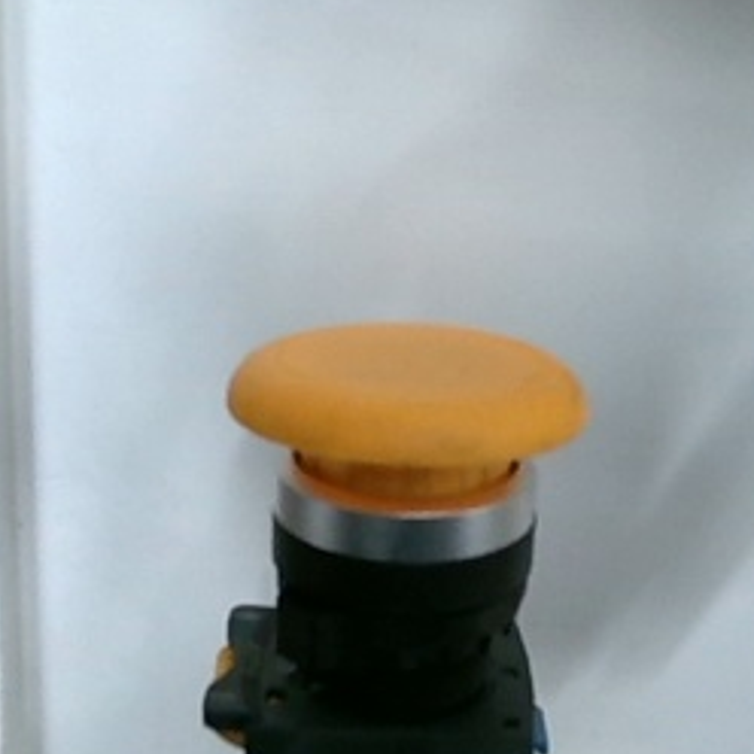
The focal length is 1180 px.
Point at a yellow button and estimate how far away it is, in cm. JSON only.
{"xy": [402, 415], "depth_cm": 12.9}
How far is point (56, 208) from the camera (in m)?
0.227
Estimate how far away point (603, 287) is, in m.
0.241
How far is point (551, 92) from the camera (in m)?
0.227
